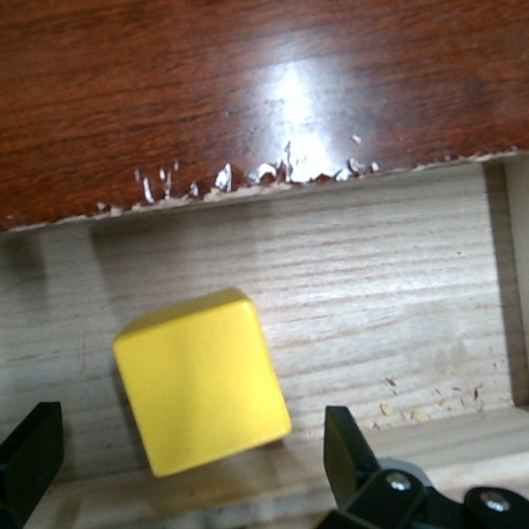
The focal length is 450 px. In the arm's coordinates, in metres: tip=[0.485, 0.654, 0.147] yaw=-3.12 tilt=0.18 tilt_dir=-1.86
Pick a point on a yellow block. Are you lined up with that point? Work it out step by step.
Yellow block: at (201, 379)
Spot straight below the gripper: (197, 416)
Offset right in the picture ≈ 0.001 m
Offset up in the picture ≈ 0.017 m
Picture right, in the arm's axes = (cos(yaw), sin(yaw)) = (cos(-3.12), sin(-3.12)) = (-1.000, -0.022)
Picture up, in the arm's axes = (-sin(yaw), cos(yaw)) = (0.022, -1.000)
Move = offset right × picture right + offset up × picture up = 0.001 × (-1.000, -0.022) + 0.017 × (0.022, -1.000) = (-0.001, -0.017) m
Target = tip + move = (0.485, 0.654) + (-0.001, -0.017) = (0.484, 0.637) m
Distance to move = √((-0.001)² + (-0.017)²) = 0.017 m
Lined up (within 0.02 m)? 0.017 < 0.02, so yes
